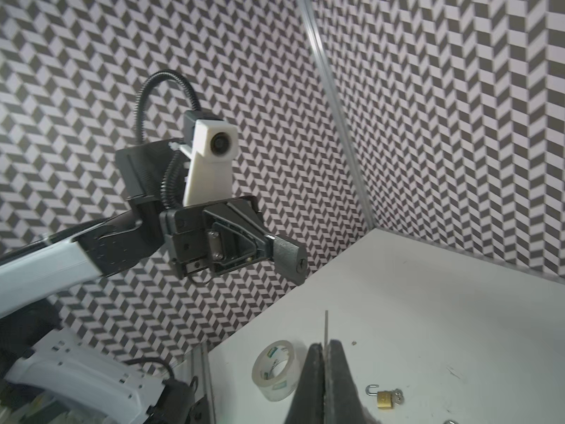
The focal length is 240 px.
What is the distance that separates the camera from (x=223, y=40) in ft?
2.31

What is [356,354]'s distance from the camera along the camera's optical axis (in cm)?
48.2

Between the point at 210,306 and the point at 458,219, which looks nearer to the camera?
the point at 458,219

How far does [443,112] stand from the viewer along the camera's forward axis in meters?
0.49

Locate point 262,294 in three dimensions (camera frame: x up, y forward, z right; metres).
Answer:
(-0.273, 0.822, -0.062)

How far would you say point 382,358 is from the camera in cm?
44.7

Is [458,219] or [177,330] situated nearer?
[458,219]

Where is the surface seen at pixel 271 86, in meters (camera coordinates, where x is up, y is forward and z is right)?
(0.367, 0.767, -0.024)

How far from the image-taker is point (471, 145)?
461 mm

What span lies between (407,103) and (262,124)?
426 mm

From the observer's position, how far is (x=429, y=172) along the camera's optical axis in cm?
58.2

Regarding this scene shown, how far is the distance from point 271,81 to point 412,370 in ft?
2.63

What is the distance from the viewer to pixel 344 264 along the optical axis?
0.79 metres

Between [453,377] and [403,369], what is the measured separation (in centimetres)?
8.5

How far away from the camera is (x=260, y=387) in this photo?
0.48 metres

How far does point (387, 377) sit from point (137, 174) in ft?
1.65

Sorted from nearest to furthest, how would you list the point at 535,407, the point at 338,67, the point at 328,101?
the point at 535,407 → the point at 338,67 → the point at 328,101

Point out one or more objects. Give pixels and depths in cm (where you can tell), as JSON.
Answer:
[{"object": "key", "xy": [327, 325]}, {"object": "keyhole", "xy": [300, 266], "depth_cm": 18.3}]
